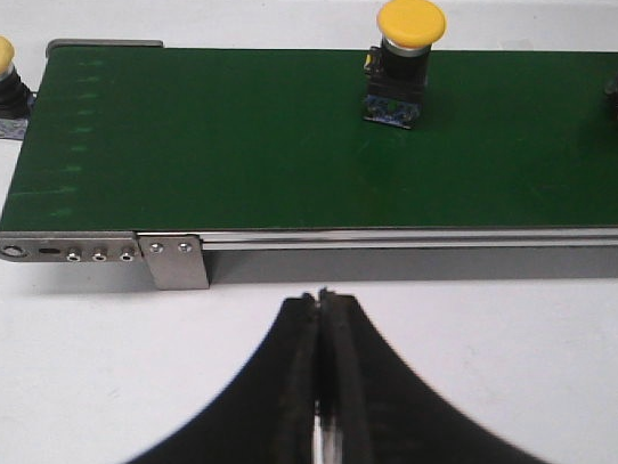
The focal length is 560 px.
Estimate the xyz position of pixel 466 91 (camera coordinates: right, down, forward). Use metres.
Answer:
(0.108, -0.096, 0.379)

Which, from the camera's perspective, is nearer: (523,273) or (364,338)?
(364,338)

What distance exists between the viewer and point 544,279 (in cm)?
39.2

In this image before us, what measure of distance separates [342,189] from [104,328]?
0.173m

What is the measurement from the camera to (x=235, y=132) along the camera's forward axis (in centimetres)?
35.3

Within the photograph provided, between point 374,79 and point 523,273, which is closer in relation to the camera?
point 374,79

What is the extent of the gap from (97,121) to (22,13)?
0.226 metres

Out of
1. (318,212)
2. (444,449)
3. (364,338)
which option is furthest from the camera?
(318,212)

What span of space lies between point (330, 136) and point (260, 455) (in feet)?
0.997

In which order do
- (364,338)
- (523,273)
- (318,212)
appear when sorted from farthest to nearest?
(523,273)
(318,212)
(364,338)

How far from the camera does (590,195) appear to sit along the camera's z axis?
0.339 meters

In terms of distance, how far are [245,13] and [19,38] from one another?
0.195 m

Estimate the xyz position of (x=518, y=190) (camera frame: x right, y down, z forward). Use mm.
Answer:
(127, -25, 339)

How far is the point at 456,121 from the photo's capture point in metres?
0.365

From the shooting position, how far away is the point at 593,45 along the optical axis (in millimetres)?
511

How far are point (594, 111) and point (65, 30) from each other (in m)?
0.432

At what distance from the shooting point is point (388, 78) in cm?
33.6

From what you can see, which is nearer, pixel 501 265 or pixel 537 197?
pixel 537 197

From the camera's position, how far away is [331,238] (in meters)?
0.325

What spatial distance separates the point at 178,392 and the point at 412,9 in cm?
26.2

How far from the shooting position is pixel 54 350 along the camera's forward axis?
0.349 metres

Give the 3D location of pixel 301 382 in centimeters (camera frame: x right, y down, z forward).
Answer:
(-0.1, 2.3, 8.5)

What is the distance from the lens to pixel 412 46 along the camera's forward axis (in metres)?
0.310
